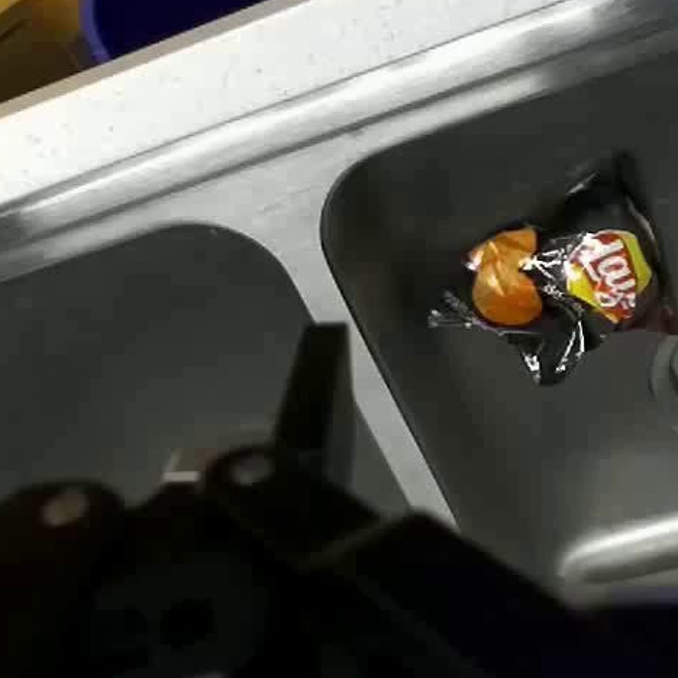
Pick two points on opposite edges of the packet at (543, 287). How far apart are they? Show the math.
Real span ≈ 13.4 cm
Edges: (453, 326), (655, 239)
Span in pixels = √((655 − 453)² + (326 − 239)²) = 220 px
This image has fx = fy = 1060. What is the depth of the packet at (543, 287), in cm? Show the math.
Distance = focal length × real span / span in pixels = 1060 × 13.4 / 220 = 64.6 cm
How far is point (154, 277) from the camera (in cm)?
70.4
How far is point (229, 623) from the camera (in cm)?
10.9
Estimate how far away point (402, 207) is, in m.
0.67
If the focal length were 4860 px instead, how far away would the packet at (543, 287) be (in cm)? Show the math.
Distance = focal length × real span / span in pixels = 4860 × 13.4 / 220 = 296.0 cm
